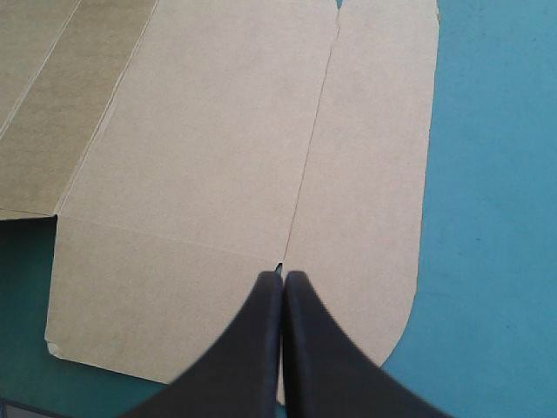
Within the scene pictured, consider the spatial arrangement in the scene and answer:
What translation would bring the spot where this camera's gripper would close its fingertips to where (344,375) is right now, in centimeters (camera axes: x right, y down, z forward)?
(1.0, -0.1, -5.1)

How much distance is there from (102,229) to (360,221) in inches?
8.05

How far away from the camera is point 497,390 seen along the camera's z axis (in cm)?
28.2

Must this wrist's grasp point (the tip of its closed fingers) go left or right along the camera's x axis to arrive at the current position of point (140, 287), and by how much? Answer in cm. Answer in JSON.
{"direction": "left", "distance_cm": 10.4}

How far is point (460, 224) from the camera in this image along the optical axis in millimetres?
333

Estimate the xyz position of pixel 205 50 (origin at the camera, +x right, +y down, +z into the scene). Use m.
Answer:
(-0.070, -0.134, 0.419)

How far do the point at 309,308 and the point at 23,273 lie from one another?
313 millimetres

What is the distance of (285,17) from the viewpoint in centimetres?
43.6

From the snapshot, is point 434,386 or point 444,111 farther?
point 444,111

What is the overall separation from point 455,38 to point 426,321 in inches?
10.60

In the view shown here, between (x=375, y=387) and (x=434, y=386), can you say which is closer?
(x=375, y=387)

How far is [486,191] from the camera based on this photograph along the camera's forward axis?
0.344 meters

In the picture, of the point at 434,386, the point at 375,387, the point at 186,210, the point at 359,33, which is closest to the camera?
the point at 375,387

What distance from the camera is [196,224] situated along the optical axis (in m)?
0.342

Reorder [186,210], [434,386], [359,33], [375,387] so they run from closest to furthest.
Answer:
[375,387]
[434,386]
[186,210]
[359,33]

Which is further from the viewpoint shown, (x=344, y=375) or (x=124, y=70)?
(x=124, y=70)

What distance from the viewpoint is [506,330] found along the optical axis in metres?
0.297

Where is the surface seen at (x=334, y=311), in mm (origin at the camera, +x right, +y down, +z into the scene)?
(41, 88, 308)

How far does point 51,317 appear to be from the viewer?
0.316 m

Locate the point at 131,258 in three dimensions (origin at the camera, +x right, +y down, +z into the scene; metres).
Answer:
(-0.112, 0.054, 0.333)

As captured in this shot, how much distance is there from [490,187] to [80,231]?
328mm

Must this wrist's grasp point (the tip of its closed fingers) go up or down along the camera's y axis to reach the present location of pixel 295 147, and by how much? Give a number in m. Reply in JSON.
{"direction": "up", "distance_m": 0.067}

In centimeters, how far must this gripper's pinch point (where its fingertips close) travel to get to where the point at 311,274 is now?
20.2

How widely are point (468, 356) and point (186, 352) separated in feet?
0.630

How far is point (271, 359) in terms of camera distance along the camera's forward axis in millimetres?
77

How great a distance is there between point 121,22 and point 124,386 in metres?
0.340

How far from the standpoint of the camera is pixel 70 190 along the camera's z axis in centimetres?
35.9
